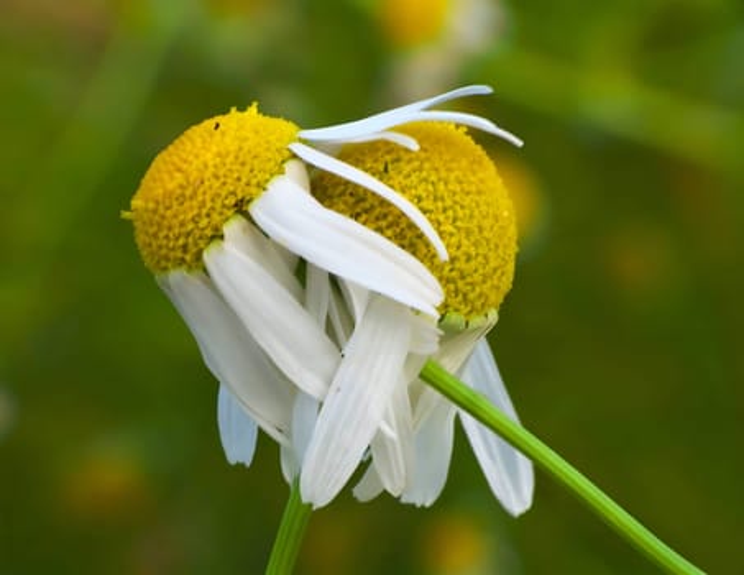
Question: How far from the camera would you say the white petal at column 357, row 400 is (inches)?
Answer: 3.1 inches

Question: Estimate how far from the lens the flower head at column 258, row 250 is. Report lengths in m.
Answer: 0.081 meters

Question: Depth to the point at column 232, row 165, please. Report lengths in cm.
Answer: 8.2 centimeters

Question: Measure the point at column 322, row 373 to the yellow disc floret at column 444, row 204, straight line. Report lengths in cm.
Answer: 0.8 centimeters

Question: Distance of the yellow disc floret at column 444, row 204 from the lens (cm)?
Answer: 8.1 centimeters

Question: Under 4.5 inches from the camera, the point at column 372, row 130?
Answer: yes

